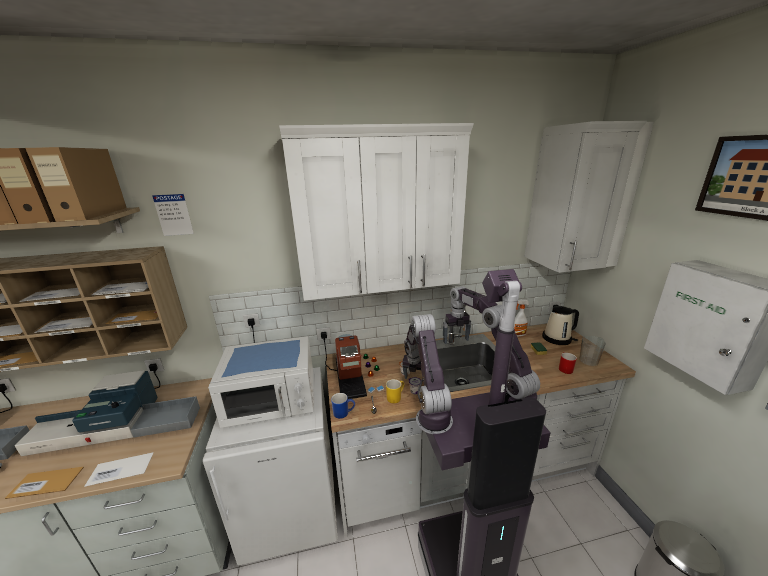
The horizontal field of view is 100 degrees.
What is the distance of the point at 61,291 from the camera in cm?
152.2

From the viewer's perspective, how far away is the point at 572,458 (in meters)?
2.128

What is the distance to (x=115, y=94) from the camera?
4.623ft

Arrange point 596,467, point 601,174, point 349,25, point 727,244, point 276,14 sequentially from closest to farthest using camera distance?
1. point 276,14
2. point 349,25
3. point 727,244
4. point 601,174
5. point 596,467

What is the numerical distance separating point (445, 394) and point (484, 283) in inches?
17.74

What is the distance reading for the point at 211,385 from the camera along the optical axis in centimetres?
152.8

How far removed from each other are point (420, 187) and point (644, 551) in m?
2.169

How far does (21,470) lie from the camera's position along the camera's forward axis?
1429 mm

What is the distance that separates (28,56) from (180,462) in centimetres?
179.8

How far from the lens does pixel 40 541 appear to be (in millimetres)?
1396

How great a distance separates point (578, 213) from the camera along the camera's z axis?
173.0 cm

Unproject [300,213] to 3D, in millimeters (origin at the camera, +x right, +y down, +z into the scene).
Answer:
(-370, -330, 1435)

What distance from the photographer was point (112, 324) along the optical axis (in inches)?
60.79

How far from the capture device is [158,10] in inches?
43.45

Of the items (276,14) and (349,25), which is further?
(349,25)

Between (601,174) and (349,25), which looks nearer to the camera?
(349,25)

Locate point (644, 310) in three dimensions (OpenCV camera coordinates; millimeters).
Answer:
(1436, 124, 1786)

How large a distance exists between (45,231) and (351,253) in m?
1.459

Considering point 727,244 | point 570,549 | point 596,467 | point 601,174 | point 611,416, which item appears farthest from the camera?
point 596,467

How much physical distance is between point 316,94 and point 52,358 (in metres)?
1.805

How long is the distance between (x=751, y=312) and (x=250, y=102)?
2249 millimetres

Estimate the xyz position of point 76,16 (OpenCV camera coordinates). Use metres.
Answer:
(-1.073, -0.947, 1.130)
